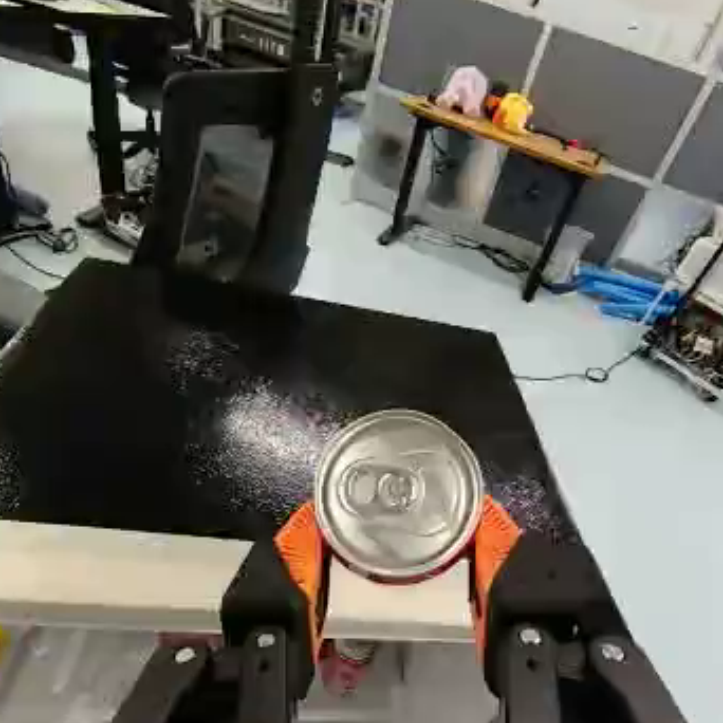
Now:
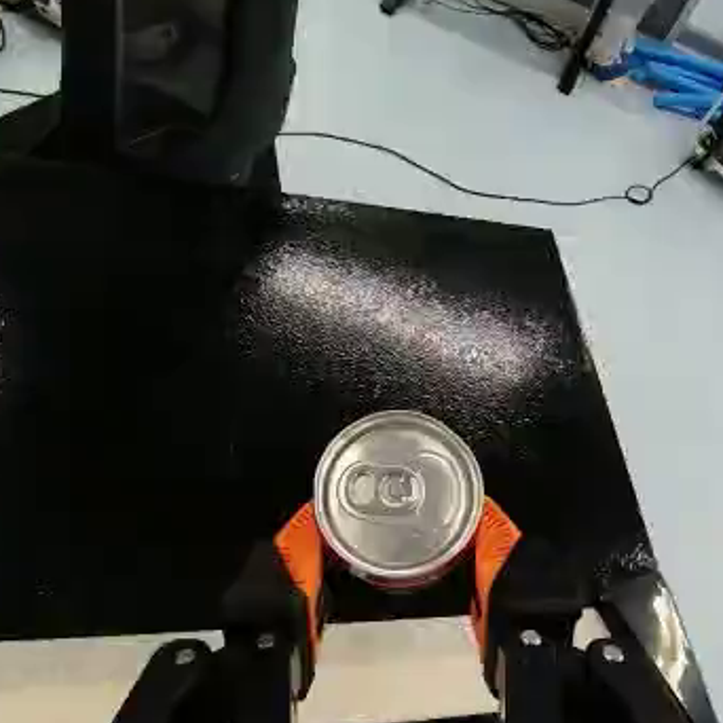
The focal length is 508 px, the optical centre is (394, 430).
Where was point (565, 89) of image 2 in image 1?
[527, 298]
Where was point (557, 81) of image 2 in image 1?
[520, 292]
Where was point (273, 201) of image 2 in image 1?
[292, 299]
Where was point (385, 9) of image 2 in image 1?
[382, 242]
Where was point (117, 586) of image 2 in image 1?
[140, 506]
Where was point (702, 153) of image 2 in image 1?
[646, 345]
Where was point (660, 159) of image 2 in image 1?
[611, 349]
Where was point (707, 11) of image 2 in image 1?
[635, 247]
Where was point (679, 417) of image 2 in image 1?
[658, 562]
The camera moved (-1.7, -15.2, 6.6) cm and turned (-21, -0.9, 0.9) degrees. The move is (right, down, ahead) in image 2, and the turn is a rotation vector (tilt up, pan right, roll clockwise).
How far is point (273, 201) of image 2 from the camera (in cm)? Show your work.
Same point in image 1: (292, 299)
Lens distortion: small
Corrected for the turn = (292, 299) rotated by (21, 0.9, -0.9) degrees = (278, 71)
Disparity in y = 71 - 201 = -130 px
Pixels from centre = 71 - 430 = -359 px
Depth = (focal length × move down - pixels from centre × move ahead) / disparity = (508 × (-15.2) - (-359) × 6.6) / (-130) = (-7721.6 - (-2369.4)) / (-130) = -5352.2 / (-130) = 41.2 cm
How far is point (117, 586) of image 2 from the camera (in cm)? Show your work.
Same point in image 1: (140, 506)
Lens distortion: small
Corrected for the turn = (140, 506) rotated by (21, 0.9, -0.9) degrees = (147, 322)
Disparity in y = 322 - 586 = -264 px
Pixels from centre = 322 - 430 = -108 px
Depth = (focal length × move down - pixels from centre × move ahead) / disparity = (508 × (-15.2) - (-108) × 6.6) / (-264) = (-7721.6 - (-712.8)) / (-264) = -7008.8 / (-264) = 26.5 cm
